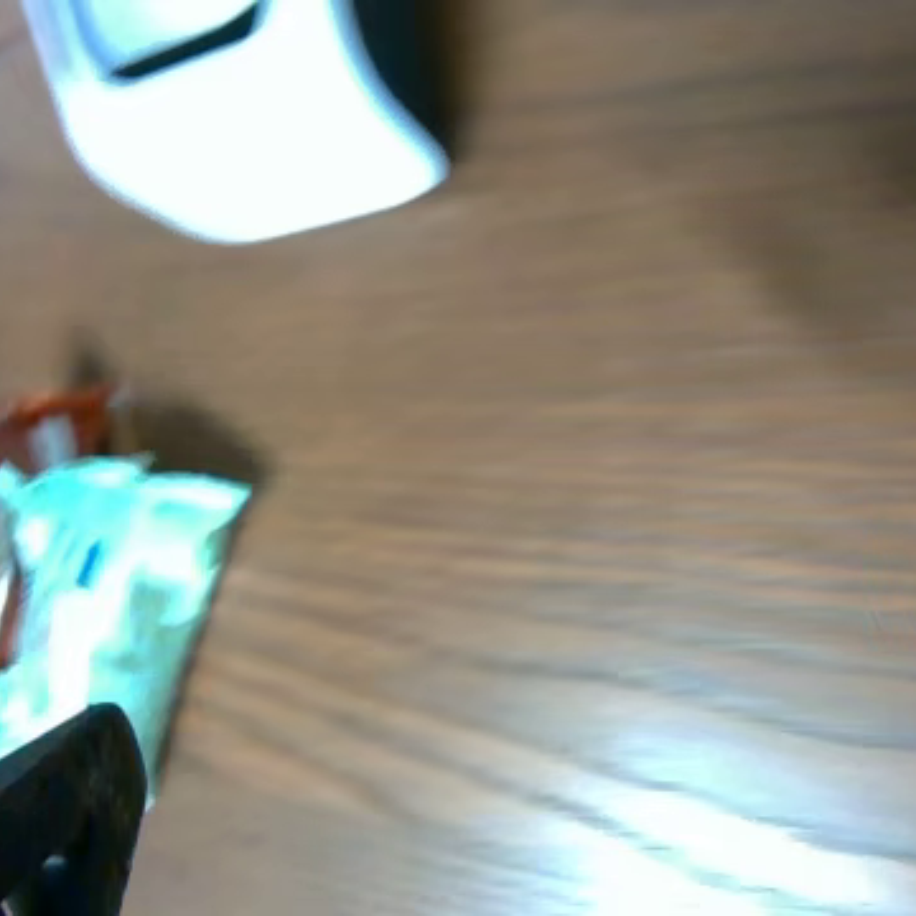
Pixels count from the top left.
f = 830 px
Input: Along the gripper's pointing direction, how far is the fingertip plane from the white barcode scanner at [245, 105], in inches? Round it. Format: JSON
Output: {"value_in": 6}
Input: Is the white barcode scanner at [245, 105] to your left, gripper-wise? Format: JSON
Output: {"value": true}
